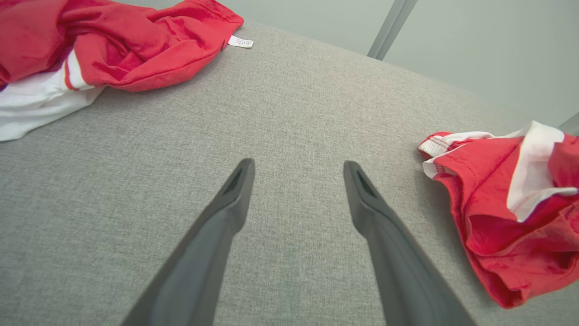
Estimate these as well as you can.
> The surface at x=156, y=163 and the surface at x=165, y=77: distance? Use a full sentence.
The surface at x=156, y=163 and the surface at x=165, y=77 sit about 7.8 centimetres from each other.
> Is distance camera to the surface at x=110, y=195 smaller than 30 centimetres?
yes
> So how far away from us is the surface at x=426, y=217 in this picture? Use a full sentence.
The estimated depth of the surface at x=426, y=217 from the camera is 19.0 centimetres.
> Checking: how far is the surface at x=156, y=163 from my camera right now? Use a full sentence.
The estimated depth of the surface at x=156, y=163 from the camera is 15.6 centimetres.
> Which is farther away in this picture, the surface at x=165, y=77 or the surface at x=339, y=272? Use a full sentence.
Seen from the camera, of the surface at x=165, y=77 and the surface at x=339, y=272 the further one is the surface at x=165, y=77.
